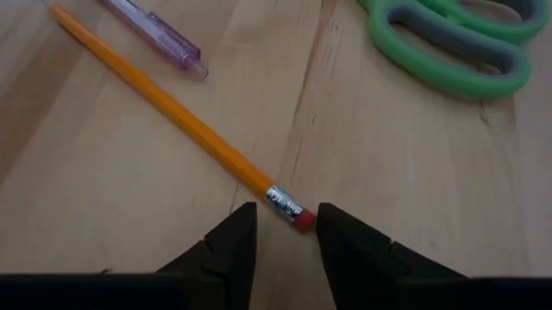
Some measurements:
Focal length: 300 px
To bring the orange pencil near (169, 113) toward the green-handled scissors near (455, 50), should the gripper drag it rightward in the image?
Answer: Yes
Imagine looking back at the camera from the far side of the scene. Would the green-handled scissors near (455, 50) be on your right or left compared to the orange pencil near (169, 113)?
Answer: Left
